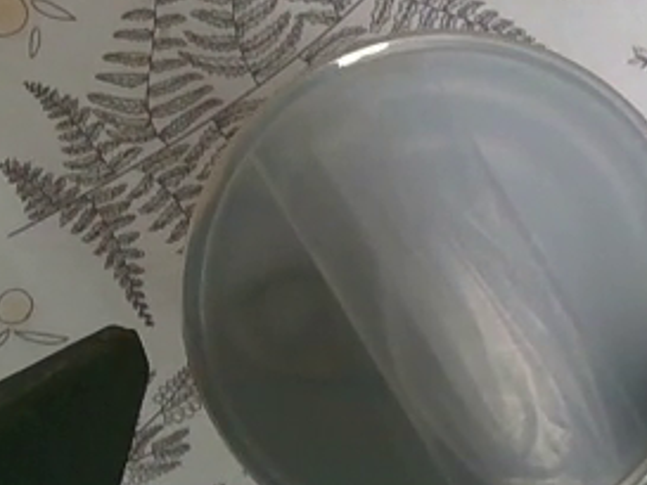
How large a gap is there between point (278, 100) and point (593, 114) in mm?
44

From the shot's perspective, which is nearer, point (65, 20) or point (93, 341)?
point (93, 341)

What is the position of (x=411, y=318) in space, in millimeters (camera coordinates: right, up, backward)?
(12, -10, -126)

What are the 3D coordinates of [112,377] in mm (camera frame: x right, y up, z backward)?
(-32, -21, -147)

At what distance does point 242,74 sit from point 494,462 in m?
0.12

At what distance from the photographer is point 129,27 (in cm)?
21.6

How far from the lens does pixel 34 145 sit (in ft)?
0.71

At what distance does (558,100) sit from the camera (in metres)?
0.13

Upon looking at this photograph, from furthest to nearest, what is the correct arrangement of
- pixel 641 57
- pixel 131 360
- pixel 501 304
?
pixel 641 57, pixel 131 360, pixel 501 304

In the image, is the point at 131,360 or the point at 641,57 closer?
the point at 131,360

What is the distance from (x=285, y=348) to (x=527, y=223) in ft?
0.12

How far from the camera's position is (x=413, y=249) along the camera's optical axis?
0.13 metres

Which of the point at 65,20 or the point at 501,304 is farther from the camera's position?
the point at 65,20

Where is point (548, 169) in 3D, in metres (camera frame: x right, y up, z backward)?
(0.032, 0.010, -0.127)

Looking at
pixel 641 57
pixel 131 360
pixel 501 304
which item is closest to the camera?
pixel 501 304

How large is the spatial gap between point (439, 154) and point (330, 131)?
0.60 inches

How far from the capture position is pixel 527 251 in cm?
12.6

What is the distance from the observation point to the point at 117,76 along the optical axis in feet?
0.71

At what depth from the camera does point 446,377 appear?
12.5 centimetres

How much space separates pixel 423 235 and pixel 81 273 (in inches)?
4.45

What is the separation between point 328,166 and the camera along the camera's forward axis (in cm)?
12.7

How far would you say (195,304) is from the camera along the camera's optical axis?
130mm
